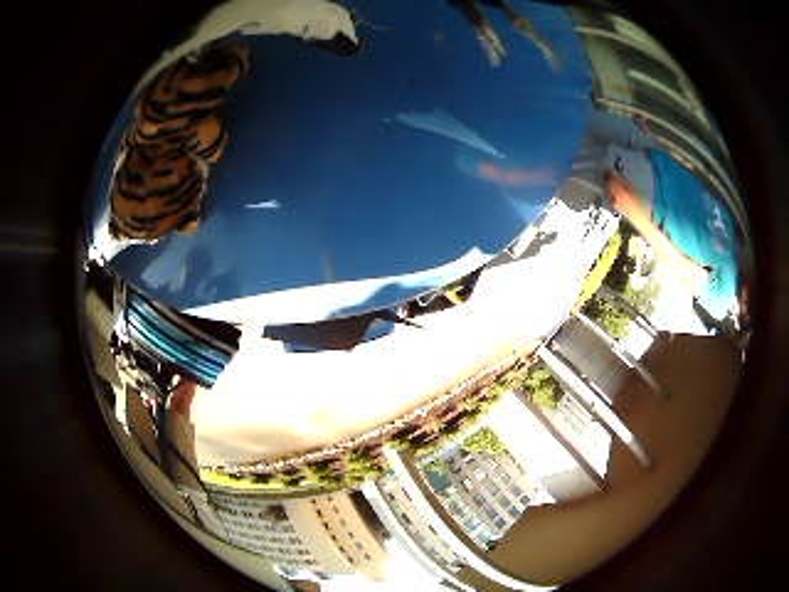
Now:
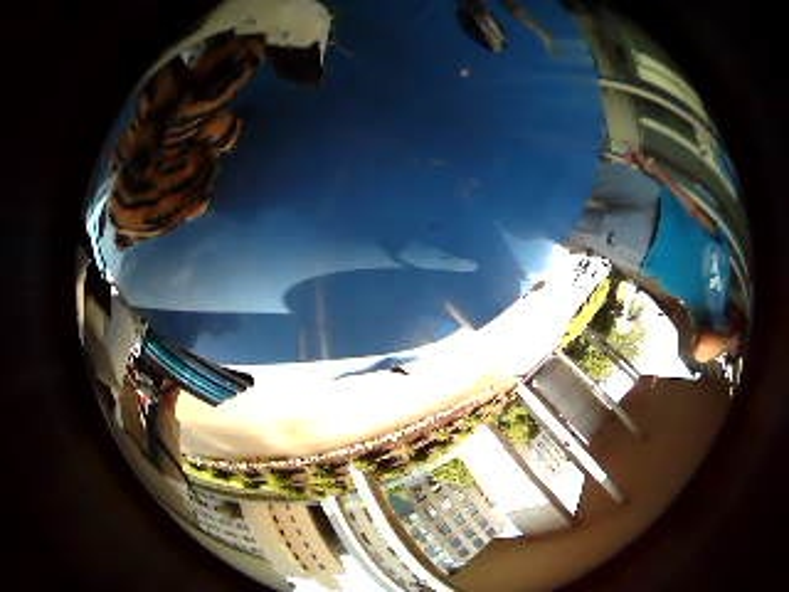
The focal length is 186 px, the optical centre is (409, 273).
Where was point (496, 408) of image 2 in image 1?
[520, 373]
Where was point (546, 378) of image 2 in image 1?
[566, 339]
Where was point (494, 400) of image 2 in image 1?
[516, 365]
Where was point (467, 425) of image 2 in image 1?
[492, 393]
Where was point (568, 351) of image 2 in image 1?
[585, 310]
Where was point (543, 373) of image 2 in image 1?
[563, 334]
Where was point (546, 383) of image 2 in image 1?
[566, 344]
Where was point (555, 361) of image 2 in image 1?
[574, 321]
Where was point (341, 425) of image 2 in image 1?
[368, 406]
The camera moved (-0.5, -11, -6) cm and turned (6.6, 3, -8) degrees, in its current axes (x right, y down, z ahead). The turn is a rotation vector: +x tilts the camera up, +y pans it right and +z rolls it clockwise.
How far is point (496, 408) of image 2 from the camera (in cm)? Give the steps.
Match in image 1: (520, 373)
Lens distortion: too large to triangulate
Estimated depth ≈ 543.7 cm
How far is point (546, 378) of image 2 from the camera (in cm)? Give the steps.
Match in image 1: (566, 339)
Lens distortion: too large to triangulate
Estimated depth ≈ 580.3 cm
